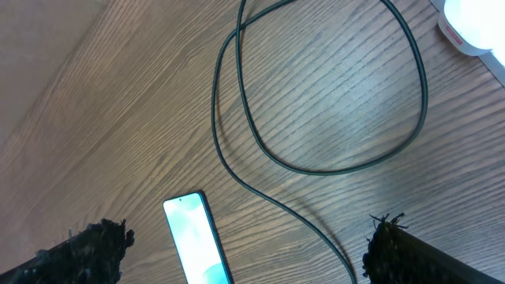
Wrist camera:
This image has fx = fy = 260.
<question>In this picture, the phone is left of the gripper or right?
(A) right
(B) left</question>
<answer>(B)</answer>
<question>How much more forward travel do the fingers need to be level with the phone?
(A) 93 mm
(B) 46 mm
(C) 23 mm
(D) 187 mm</question>
<answer>(D)</answer>
